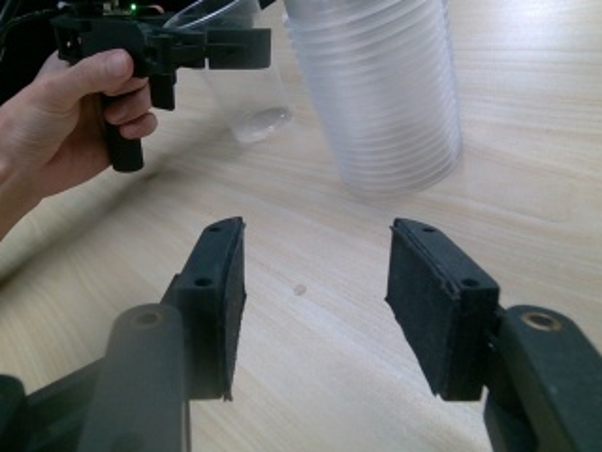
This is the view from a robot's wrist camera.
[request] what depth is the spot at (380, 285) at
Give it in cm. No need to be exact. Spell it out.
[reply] eighteen centimetres
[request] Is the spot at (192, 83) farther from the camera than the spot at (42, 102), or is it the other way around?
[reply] the spot at (192, 83)
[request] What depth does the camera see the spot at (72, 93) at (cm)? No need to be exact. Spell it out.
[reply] twenty-four centimetres
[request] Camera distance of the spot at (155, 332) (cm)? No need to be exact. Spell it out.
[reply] six centimetres
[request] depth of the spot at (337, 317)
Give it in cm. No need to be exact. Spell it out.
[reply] seventeen centimetres
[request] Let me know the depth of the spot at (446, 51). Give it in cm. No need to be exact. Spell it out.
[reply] eighteen centimetres
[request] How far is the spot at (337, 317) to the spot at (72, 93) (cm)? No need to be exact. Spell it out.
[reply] twenty-one centimetres
